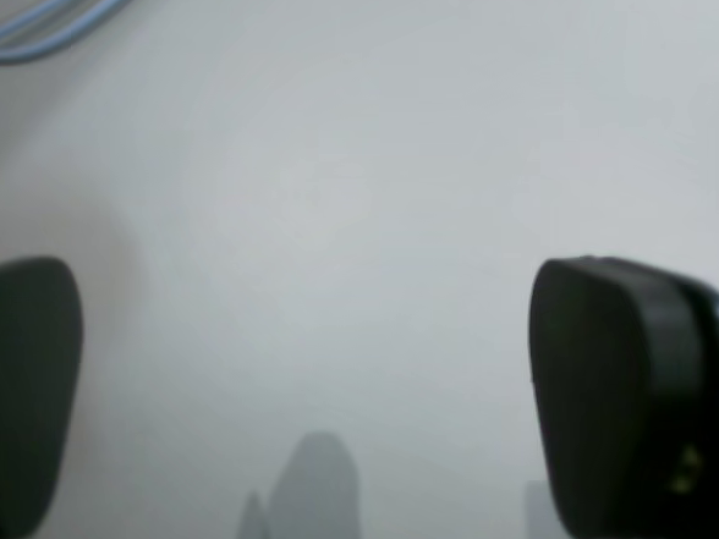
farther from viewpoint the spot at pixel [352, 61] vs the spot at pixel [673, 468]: the spot at pixel [352, 61]
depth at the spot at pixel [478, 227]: 21.4 centimetres
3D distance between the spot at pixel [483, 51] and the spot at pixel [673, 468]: 18.9 centimetres
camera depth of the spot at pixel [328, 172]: 22.6 centimetres
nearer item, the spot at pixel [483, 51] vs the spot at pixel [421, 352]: the spot at pixel [421, 352]
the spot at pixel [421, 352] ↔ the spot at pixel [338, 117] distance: 8.6 centimetres
